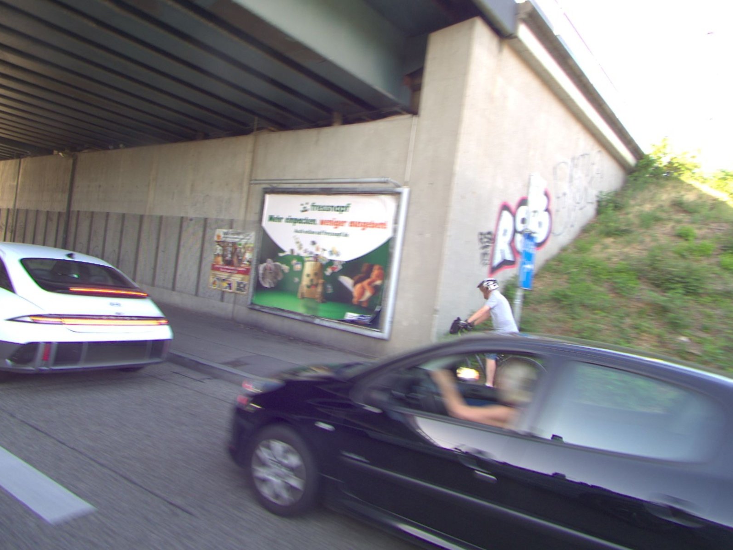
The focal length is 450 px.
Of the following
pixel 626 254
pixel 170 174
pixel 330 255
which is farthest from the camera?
pixel 170 174

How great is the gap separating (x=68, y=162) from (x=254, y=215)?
10590 millimetres

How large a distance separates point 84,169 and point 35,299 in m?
13.7

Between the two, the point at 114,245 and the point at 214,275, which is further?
the point at 114,245

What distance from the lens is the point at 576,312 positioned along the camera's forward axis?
28.1 ft

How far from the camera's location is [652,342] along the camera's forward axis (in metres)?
8.09

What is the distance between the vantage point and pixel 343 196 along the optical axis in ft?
30.1

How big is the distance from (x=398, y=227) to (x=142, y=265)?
354 inches

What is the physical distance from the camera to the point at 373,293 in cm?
862

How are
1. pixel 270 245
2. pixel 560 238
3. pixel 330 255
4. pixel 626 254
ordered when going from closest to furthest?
pixel 330 255 < pixel 270 245 < pixel 626 254 < pixel 560 238

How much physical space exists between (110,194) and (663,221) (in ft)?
54.2

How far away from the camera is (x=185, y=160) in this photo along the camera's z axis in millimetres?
12582

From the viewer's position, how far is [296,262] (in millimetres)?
9751

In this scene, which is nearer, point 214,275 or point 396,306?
point 396,306

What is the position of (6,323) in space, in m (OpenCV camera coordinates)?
(-3.59, 0.46, 4.37)

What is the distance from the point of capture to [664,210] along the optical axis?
42.0 feet

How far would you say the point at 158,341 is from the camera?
211 inches

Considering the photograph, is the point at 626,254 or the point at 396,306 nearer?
the point at 396,306

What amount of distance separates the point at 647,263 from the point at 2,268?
11069mm

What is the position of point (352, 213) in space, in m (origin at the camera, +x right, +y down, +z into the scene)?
(-0.29, -1.18, 9.07)

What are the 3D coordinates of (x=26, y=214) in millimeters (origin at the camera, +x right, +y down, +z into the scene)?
(-14257, -2454, 18520)

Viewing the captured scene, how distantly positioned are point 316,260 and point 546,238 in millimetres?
5750

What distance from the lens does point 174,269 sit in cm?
1244
